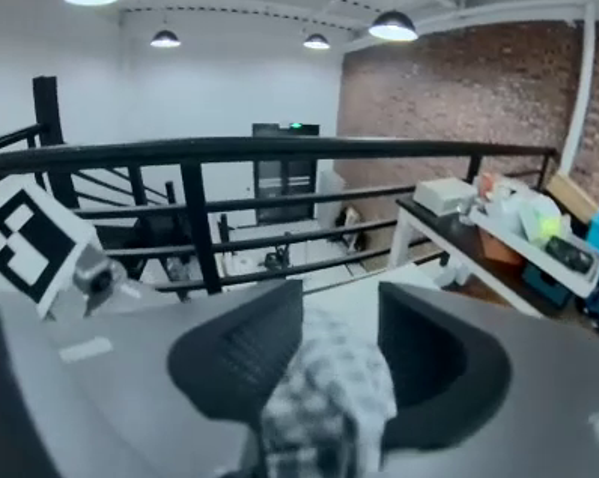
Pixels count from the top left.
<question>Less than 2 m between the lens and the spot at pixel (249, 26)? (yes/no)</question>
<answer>No</answer>
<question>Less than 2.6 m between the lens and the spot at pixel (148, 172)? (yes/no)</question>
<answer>No</answer>
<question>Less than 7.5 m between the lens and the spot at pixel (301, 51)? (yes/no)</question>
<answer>Yes</answer>
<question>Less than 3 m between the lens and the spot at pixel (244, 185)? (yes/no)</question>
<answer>No</answer>
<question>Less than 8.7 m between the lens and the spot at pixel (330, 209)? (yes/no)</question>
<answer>Yes</answer>
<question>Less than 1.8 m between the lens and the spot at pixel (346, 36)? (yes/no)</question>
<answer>No</answer>
